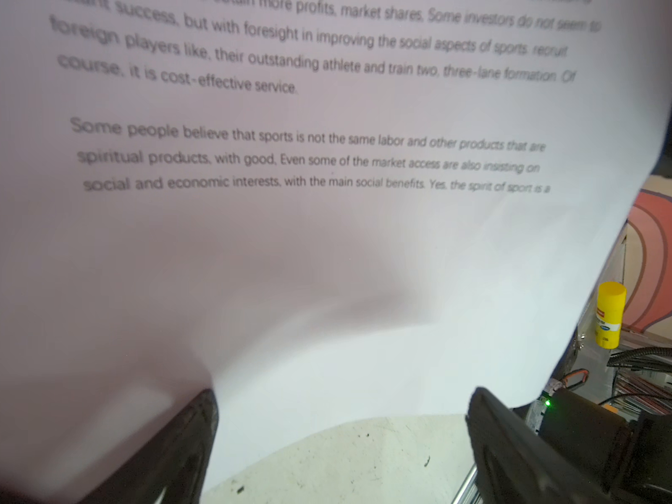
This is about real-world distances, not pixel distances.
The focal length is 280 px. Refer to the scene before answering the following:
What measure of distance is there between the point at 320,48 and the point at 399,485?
22.0 centimetres

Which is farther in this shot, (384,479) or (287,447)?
(384,479)

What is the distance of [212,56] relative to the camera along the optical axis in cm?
7.3

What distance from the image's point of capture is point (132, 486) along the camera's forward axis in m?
0.064

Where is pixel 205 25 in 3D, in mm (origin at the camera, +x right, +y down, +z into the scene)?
(-33, -53, 70)

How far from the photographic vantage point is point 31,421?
7.8 centimetres

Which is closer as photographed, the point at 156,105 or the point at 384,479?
the point at 156,105

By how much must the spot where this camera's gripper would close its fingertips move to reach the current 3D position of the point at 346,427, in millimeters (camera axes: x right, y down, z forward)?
(5, 32, 45)

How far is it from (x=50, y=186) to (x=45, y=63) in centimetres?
2.6

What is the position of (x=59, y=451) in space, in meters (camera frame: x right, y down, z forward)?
(-0.079, 0.053, 0.082)

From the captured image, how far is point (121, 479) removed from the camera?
64 mm

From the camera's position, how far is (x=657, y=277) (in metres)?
0.422

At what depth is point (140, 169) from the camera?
7.7 centimetres

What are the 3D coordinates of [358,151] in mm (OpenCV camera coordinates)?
(7, -29, 88)

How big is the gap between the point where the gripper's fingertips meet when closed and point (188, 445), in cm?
4.5

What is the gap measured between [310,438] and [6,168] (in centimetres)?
13.1

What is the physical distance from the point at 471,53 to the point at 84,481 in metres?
0.165

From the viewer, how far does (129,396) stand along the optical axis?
9.0 centimetres

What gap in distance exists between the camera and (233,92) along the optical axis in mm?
77

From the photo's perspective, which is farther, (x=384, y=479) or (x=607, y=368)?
(x=607, y=368)

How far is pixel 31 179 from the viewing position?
0.220 feet

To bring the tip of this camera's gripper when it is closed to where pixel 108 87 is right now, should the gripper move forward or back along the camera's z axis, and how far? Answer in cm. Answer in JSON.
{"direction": "back", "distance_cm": 2.7}

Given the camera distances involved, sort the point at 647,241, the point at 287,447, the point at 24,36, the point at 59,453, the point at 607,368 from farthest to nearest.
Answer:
the point at 607,368 → the point at 647,241 → the point at 287,447 → the point at 59,453 → the point at 24,36

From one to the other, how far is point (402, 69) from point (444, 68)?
12 millimetres

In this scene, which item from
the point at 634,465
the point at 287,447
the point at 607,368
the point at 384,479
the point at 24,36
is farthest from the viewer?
the point at 607,368

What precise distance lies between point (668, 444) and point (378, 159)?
0.983 ft

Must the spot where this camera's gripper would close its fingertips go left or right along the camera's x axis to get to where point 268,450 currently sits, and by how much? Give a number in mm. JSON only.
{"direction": "left", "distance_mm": 28}
